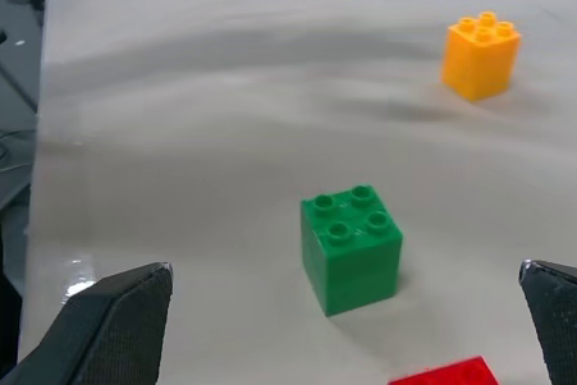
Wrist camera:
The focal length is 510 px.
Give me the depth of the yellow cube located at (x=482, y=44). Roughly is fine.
Somewhere near 28 cm.
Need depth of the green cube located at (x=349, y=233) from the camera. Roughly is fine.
Around 18 cm.
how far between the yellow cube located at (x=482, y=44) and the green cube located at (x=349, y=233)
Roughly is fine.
Close to 17 cm.
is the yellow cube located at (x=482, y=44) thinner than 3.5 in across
Yes
